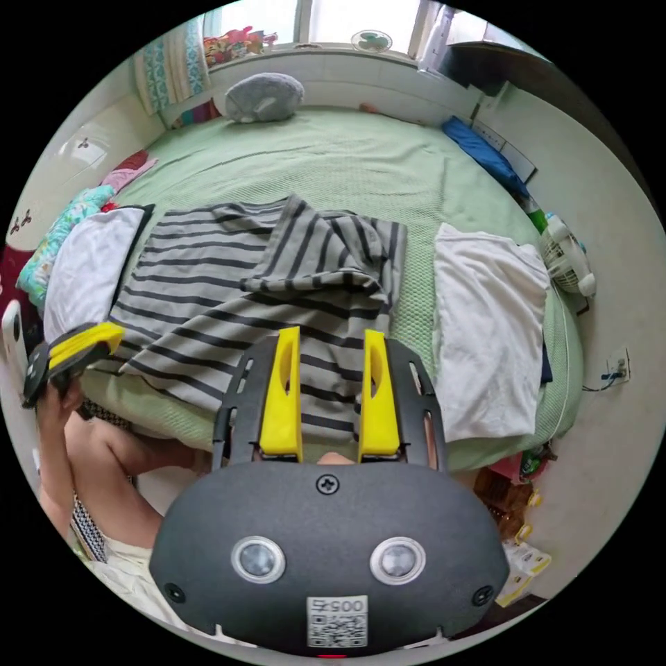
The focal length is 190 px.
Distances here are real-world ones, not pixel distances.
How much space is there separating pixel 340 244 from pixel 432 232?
8.70 inches

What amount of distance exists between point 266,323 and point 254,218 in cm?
24.4

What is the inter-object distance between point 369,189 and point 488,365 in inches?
17.55

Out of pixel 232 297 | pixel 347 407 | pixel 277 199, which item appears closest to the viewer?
pixel 347 407

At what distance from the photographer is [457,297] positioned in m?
0.27

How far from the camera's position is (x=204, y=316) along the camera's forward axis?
257 millimetres

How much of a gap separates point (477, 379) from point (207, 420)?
407 millimetres

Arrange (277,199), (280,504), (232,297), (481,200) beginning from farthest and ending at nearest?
(481,200) → (277,199) → (232,297) → (280,504)

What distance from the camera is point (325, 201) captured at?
1.189ft

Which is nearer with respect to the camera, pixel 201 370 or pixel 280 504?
pixel 280 504

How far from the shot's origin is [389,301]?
0.810 feet

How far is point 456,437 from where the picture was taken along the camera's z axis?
22.9 centimetres

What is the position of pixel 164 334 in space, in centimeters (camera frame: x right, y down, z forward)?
(-31.2, -0.4, 27.4)

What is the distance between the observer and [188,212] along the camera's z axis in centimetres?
34.4

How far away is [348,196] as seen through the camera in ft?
1.22

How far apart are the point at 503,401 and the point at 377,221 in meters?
0.38

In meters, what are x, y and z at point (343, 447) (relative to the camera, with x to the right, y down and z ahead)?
(0.011, 0.153, 0.241)

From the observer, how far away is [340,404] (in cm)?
24.8

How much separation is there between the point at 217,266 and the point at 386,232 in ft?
1.00

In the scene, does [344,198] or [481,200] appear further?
[481,200]

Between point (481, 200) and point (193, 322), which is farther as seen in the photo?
point (481, 200)

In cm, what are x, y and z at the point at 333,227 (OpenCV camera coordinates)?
(-0.3, -19.0, 31.1)

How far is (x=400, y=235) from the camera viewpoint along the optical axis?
30.0 cm
